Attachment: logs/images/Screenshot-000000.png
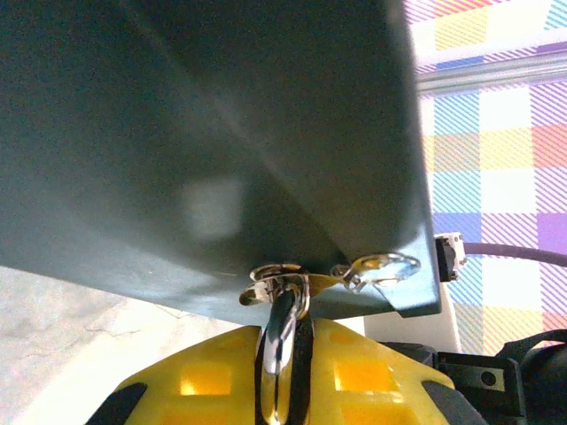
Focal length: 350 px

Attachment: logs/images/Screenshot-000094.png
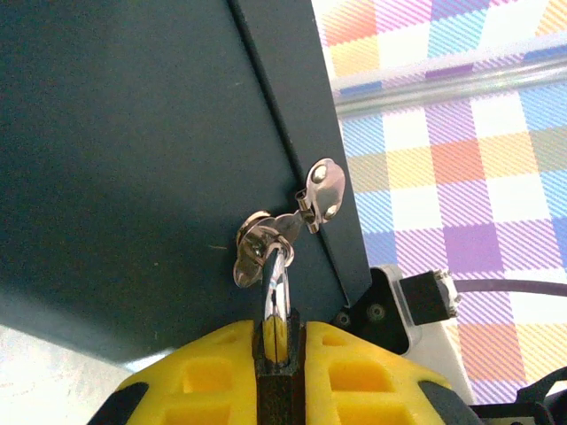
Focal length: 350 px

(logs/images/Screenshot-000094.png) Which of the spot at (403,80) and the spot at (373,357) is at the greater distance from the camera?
spot at (403,80)
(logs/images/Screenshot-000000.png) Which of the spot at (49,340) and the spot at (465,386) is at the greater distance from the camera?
spot at (465,386)
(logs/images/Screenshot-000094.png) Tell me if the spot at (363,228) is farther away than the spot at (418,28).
yes
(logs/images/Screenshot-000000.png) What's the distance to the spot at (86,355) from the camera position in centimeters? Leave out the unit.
11.3
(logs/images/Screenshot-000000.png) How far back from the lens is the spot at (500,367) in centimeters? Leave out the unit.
16.0
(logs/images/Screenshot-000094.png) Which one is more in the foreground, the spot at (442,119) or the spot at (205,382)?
spot at (205,382)
